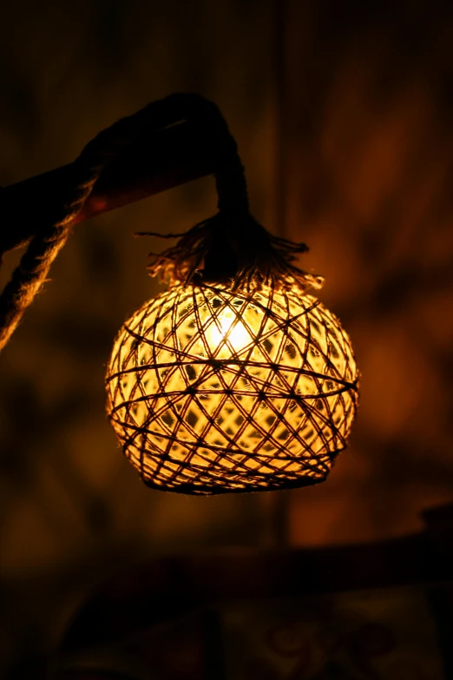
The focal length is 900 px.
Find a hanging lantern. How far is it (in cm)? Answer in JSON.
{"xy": [232, 359], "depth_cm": 67.1}
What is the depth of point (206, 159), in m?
0.713
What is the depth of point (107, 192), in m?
0.721
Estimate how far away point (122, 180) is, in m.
0.717
